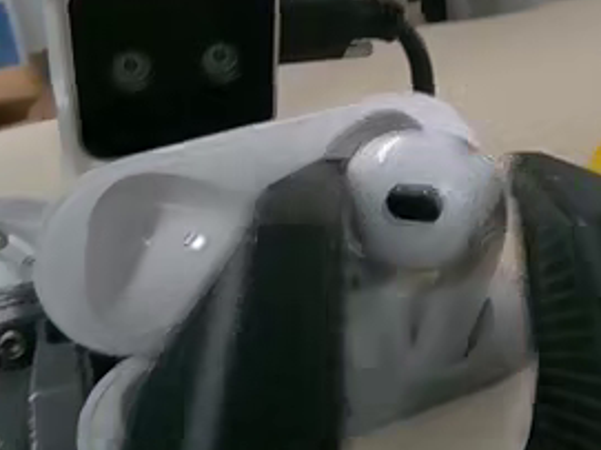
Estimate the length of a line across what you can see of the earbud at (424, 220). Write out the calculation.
Physical size: about 1.5 cm
Endpoints: (424, 131), (424, 269)
Apparent size = 269 - 131 = 138 px
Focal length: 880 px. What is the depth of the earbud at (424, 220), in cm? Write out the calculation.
Depth = focal length * physical size / apparent size = 880 * 1.5 / 138 = 9.6 cm
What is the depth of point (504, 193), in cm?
9.8
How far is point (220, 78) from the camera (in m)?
0.18
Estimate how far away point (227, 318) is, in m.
0.07
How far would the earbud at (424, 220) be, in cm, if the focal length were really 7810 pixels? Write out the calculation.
Depth = focal length * physical size / apparent size = 7810 * 1.5 / 138 = 84.9 cm
